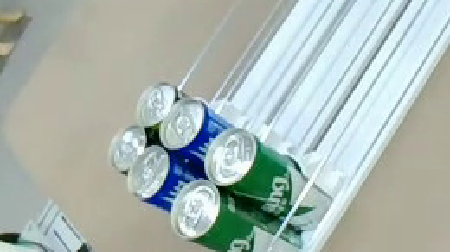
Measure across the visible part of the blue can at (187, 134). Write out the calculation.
Real size ~ 4.9 cm
Edges: (175, 150), (209, 107)
Size in pixels = sqrt((209 - 175)**2 + (150 - 107)**2) = 55 px
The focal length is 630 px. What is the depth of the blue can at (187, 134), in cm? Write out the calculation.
Depth = focal length * real size / size in pixels = 630 * 4.9 / 55 = 56.1 cm
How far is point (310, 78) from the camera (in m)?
0.689
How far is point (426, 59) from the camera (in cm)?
61.9
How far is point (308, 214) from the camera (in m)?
0.591
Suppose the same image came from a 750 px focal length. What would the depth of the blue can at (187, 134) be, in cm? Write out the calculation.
Depth = focal length * real size / size in pixels = 750 * 4.9 / 55 = 66.8 cm
